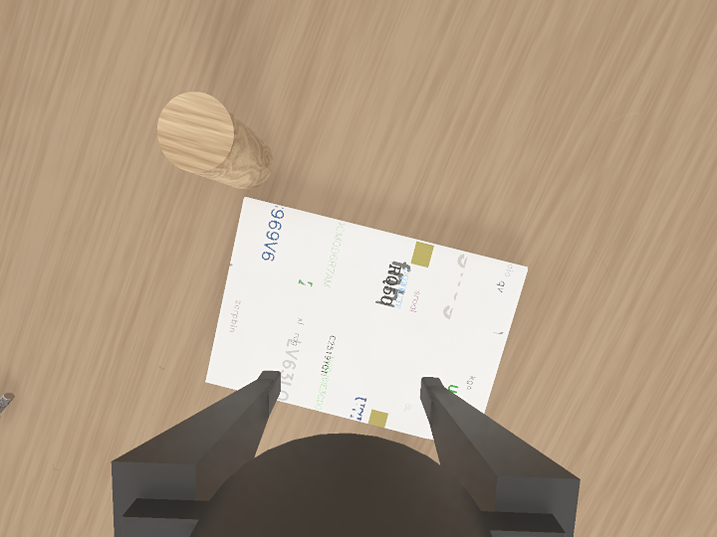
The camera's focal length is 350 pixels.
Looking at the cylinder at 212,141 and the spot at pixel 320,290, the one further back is the spot at pixel 320,290.
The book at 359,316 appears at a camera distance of 21 cm.
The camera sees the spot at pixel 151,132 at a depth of 21 cm.
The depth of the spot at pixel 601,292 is 21 cm.
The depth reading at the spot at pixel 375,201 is 21 cm.
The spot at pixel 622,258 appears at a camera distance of 21 cm.
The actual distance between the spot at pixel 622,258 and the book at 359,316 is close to 16 cm.
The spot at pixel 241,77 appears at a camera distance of 21 cm.
